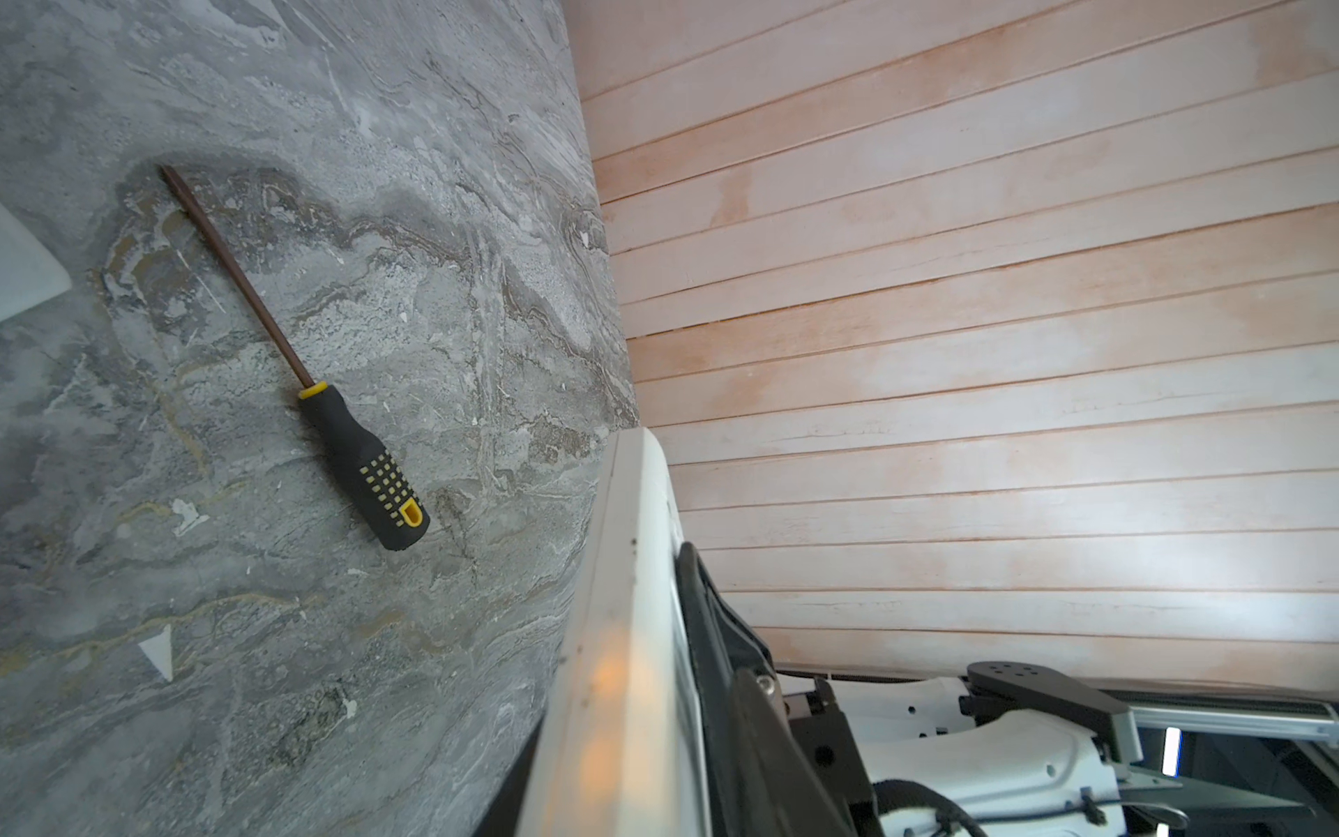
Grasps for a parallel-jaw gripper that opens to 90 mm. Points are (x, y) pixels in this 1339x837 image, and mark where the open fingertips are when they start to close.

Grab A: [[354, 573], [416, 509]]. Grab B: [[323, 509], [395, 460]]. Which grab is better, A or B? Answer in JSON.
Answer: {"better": "B", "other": "off_balance"}

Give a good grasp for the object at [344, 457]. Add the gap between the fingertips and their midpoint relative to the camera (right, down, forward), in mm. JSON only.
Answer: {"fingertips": [[328, 526], [354, 389]], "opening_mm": 71, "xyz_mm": [-168, 11, 252]}

